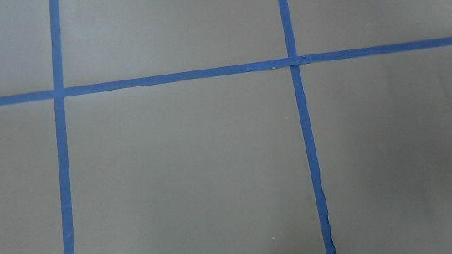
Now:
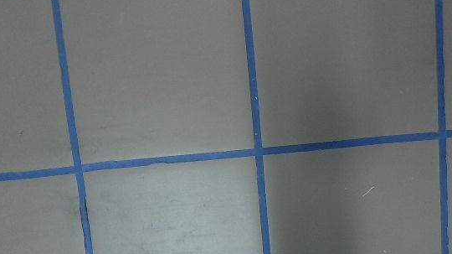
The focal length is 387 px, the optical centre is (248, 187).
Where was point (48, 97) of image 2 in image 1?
out of view
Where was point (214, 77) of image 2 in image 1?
[14, 236]
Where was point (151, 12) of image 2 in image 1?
out of view
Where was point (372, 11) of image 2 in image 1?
[222, 141]
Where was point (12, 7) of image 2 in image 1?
out of view
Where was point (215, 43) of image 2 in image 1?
[18, 192]
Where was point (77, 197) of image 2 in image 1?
out of view
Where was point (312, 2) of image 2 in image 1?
[146, 135]
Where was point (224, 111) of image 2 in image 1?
out of view
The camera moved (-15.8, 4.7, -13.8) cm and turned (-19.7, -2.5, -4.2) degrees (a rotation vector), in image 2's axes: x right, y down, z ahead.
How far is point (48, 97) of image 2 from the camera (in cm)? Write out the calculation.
In image 1: out of view, so can't triangulate
Depth by eye ≈ 50.6 cm
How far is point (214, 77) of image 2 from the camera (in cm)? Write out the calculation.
In image 1: (14, 236)
Lens distortion: small
Corrected for the turn = (14, 236) rotated by (19.7, 2.5, 4.2) degrees = (33, 85)
Disparity in x = 33 - 214 = -181 px
Pixels from centre = 33 - 248 = -215 px
Depth = (focal length · move right - pixels from centre · move ahead) / disparity = (387 · (-15.8) - (-215) · (-13.8)) / (-181) = (-6114.6 - 2967) / (-181) = -9081.6 / (-181) = 50.2 cm
